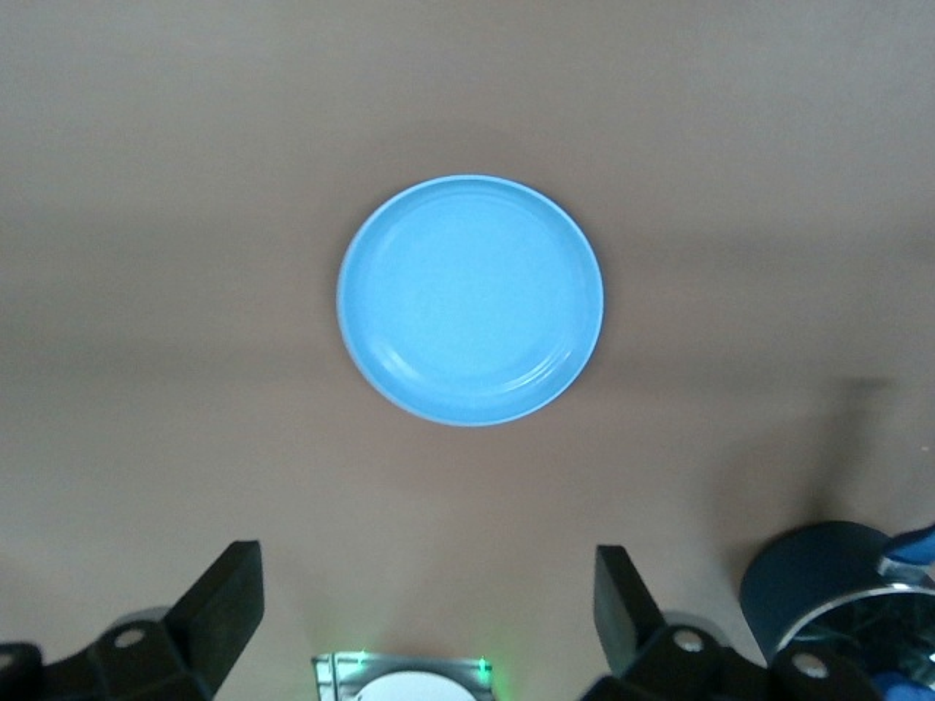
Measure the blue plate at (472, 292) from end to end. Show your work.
Real span ~ 20.4 cm
Opposite edges: (338, 300), (602, 300)
Span in the image = 602 - 338 = 264 px
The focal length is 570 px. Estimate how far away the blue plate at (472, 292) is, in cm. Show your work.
Distance from the camera = focal length * real span / span in the image = 570 * 20.4 / 264 = 44.0 cm
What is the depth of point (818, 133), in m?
0.392
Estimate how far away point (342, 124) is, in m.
0.399
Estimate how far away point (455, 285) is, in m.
0.440
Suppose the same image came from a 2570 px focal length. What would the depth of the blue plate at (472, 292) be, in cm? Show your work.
Distance from the camera = focal length * real span / span in the image = 2570 * 20.4 / 264 = 198.6 cm
